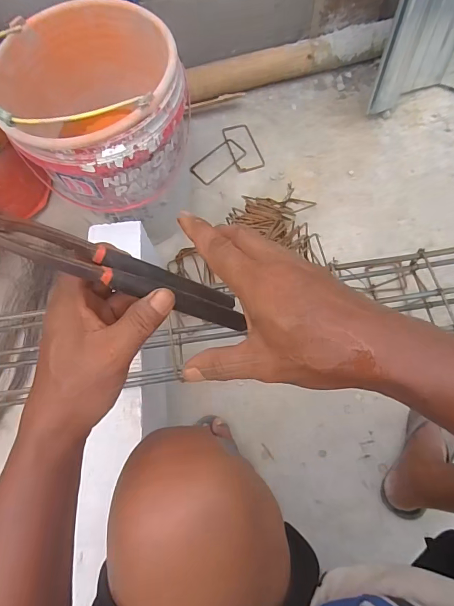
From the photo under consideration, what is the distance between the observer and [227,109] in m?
1.117

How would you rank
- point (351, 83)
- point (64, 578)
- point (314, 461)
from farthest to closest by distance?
point (351, 83)
point (314, 461)
point (64, 578)

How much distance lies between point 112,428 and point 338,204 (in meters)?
0.778

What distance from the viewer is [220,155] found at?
3.492 ft

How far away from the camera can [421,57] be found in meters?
1.039

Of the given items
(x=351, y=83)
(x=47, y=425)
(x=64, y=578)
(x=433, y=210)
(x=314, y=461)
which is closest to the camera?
(x=47, y=425)

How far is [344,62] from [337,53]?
36 mm

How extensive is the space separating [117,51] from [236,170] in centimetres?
40.8

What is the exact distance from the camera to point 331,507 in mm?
751

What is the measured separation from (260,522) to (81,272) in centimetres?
24.1

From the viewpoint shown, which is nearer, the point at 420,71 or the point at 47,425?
the point at 47,425

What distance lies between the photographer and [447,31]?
3.268 ft

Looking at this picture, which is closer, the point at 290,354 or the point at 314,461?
the point at 290,354

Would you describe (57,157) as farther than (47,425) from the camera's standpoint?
Yes

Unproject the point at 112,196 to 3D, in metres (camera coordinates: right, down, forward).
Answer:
(-0.221, -0.205, 0.728)

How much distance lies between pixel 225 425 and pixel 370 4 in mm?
1218

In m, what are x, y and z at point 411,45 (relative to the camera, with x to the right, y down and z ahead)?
(0.450, -0.627, 0.918)

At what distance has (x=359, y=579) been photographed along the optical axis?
0.356 meters

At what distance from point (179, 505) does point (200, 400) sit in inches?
22.39

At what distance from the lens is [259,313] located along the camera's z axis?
8.58 inches

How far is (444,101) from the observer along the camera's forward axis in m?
1.122

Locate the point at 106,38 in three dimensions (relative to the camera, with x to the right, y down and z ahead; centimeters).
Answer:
(-23.6, -51.4, 73.3)

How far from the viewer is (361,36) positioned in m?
1.082
